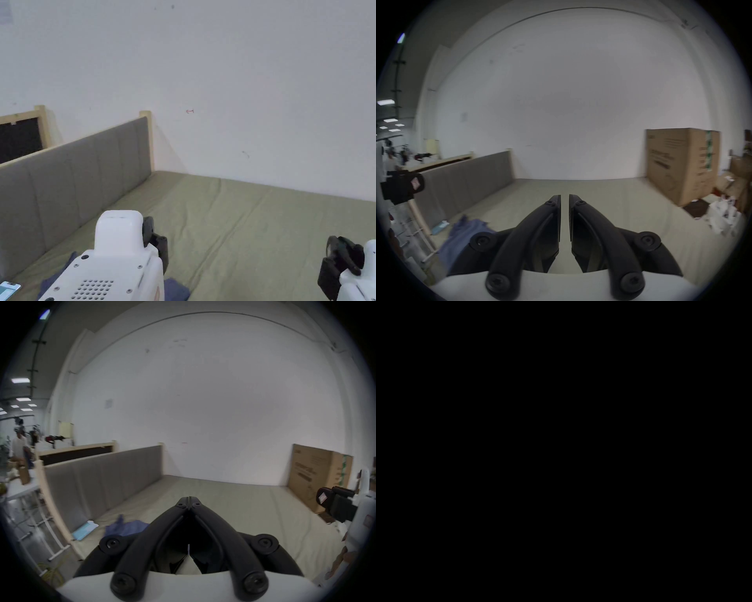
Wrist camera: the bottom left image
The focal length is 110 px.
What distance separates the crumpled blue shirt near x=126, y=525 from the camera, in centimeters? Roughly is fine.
44
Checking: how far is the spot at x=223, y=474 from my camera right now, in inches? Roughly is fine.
45
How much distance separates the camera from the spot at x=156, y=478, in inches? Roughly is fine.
44
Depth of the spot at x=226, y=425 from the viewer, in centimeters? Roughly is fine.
108
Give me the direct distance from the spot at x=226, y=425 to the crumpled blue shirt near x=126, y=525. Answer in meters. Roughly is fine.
1.16
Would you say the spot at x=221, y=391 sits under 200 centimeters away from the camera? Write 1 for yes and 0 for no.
1
